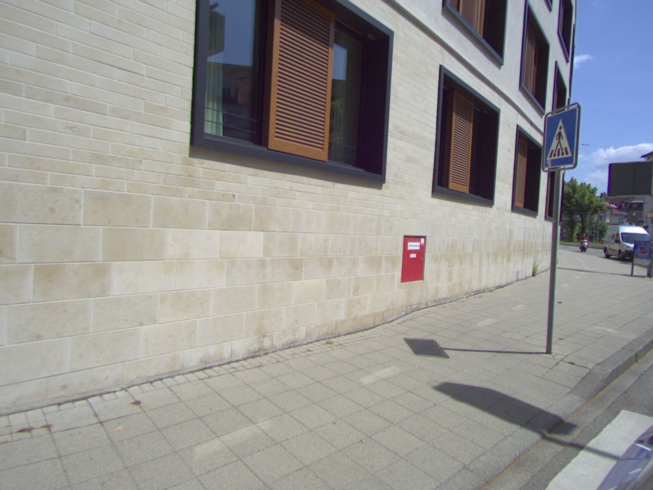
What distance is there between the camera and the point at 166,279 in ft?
11.8

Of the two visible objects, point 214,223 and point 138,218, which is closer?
point 138,218

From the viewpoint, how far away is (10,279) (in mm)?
2743

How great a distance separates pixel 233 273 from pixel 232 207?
0.64m

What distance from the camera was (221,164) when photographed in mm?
3900

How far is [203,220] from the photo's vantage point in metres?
3.83

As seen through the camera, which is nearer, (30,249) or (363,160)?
(30,249)

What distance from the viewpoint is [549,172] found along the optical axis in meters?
14.8

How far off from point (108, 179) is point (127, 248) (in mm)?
547

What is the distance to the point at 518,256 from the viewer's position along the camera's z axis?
11.0m

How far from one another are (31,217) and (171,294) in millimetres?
1224

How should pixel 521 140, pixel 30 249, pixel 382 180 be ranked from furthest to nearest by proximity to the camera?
pixel 521 140 > pixel 382 180 > pixel 30 249

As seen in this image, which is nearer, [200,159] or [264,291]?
[200,159]

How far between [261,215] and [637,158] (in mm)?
16760

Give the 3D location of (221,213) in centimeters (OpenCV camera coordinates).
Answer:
(-102, -29, 396)

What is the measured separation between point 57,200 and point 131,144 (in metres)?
0.71

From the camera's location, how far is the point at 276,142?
4.59 m

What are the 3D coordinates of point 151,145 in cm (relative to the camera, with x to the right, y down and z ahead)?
(-147, -81, 341)

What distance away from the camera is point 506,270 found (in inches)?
400

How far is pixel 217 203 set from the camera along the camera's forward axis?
3.93 m

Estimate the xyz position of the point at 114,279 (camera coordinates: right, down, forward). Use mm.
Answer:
(-1711, 270, 3282)

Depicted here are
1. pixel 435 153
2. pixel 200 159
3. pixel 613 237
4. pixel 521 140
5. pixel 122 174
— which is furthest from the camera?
pixel 613 237

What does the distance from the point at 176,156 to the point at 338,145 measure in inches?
118
